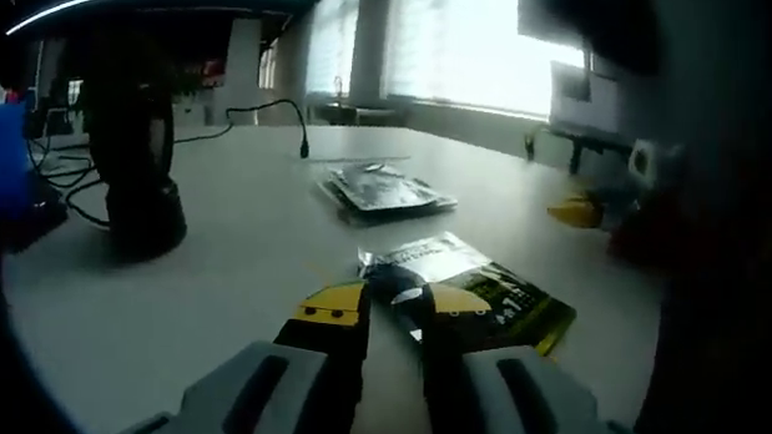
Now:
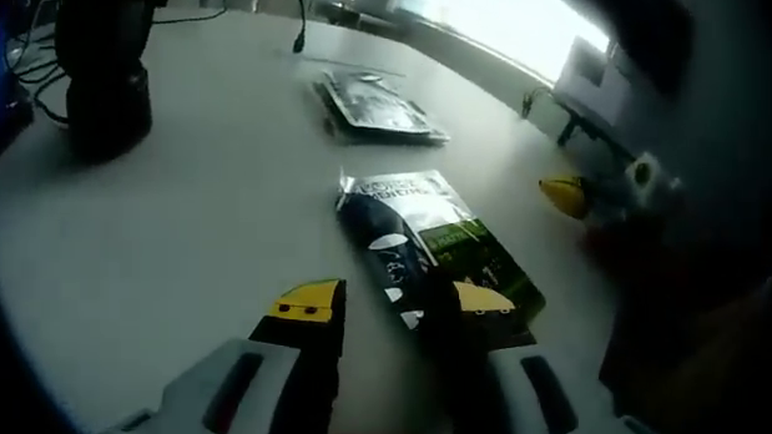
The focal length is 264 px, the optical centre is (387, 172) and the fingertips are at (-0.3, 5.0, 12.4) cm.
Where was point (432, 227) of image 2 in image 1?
[449, 277]
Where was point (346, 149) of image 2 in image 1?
[361, 231]
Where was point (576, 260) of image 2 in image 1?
[607, 267]
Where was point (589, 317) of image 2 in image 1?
[628, 314]
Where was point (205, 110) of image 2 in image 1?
[230, 216]
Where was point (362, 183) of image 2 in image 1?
[379, 256]
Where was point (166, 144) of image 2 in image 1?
[200, 244]
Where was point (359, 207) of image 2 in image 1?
[379, 274]
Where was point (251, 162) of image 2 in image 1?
[278, 253]
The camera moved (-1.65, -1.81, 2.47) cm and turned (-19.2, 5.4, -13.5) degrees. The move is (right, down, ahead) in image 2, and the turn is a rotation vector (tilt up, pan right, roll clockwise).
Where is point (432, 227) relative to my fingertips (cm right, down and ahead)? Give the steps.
Same point in image 1: (449, 277)
Lens distortion: too large to triangulate
Depth by eye ≈ 18.9 cm
Right of the camera ≈ 3.3 cm
Down from the camera ≈ 4.1 cm
From the fingertips = (right, down, depth) - fingertips = (3.3, 4.1, 18.9) - (-0.3, 5.0, 12.4) = (3.6, -0.9, 6.5) cm
Would closing now pinch that exact spot? no
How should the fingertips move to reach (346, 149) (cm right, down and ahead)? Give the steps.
Same point in image 1: (361, 231)
Lens distortion: too large to triangulate
Depth by eye ≈ 25.2 cm
Right of the camera = (x - centre x) · depth / focal length = (346 - 387) · 25.2 / 264 = -3.9 cm
Down from the camera = (y - centre y) · depth / focal length = (149 - 172) · 25.2 / 264 = -2.2 cm
From the fingertips = (right, down, depth) - fingertips = (-3.9, -2.2, 25.2) - (-0.3, 5.0, 12.4) = (-3.6, -7.2, 12.8) cm
Would closing now pinch that exact spot? no
